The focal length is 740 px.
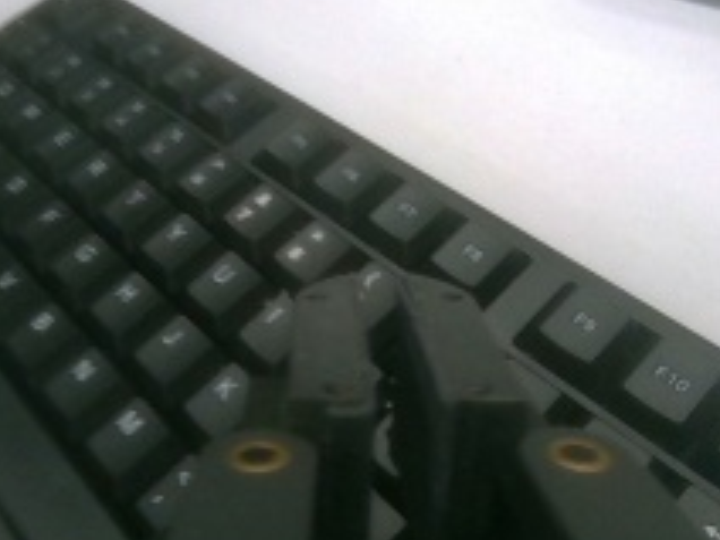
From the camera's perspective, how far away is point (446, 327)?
89 millimetres

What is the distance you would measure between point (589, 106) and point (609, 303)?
88 millimetres

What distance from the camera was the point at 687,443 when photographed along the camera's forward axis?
0.440 ft

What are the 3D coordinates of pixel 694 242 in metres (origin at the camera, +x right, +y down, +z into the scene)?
(0.081, -0.007, 0.186)

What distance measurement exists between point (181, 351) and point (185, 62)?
0.099 meters

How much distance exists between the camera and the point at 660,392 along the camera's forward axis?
138 millimetres

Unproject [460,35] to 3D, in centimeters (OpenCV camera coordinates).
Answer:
(3.2, -7.7, 24.5)

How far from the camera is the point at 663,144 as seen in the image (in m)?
0.206

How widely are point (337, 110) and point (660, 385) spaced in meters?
0.131

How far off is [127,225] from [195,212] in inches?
0.68

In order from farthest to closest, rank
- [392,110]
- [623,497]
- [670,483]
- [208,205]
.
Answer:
[392,110], [208,205], [670,483], [623,497]

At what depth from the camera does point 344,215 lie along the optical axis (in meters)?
0.177

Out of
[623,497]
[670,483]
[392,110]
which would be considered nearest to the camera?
[623,497]

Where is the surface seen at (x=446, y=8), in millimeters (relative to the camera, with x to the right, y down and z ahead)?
(29, -89, 255)

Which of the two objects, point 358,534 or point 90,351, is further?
point 90,351

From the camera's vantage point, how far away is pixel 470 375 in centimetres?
7.9

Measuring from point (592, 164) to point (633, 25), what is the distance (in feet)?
0.206

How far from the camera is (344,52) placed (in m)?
0.248

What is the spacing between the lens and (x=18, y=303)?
0.567 ft

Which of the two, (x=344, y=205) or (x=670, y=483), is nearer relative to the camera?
(x=670, y=483)

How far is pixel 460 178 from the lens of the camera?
208mm

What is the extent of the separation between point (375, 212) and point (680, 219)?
7.9 centimetres

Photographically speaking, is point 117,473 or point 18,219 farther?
point 18,219
